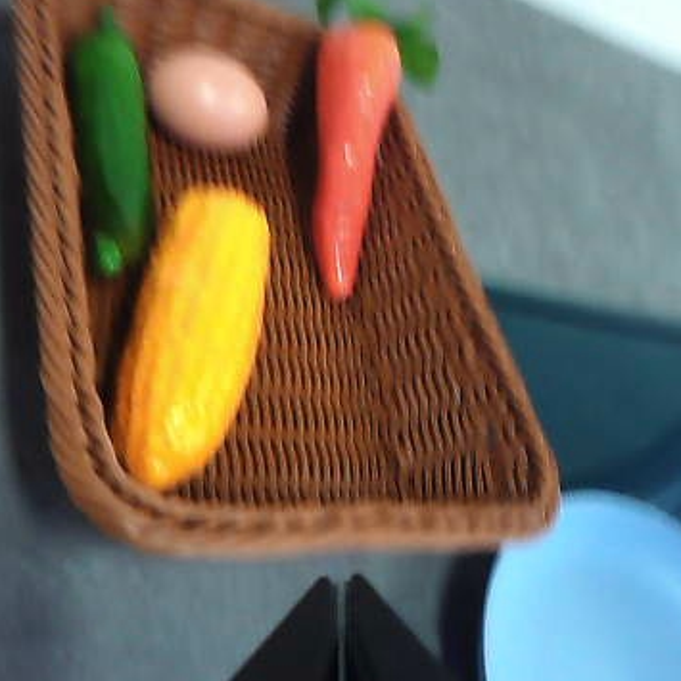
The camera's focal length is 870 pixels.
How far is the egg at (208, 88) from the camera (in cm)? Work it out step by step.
Real size: about 5.2 cm
Edges: (208, 46), (208, 148)
Size in the image = 148 - 46 = 102 px
Distance = focal length * real size / size in the image = 870 * 5.2 / 102 = 44.4 cm
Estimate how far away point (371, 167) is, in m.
0.448
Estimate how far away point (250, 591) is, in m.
0.332
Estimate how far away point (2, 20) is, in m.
0.446
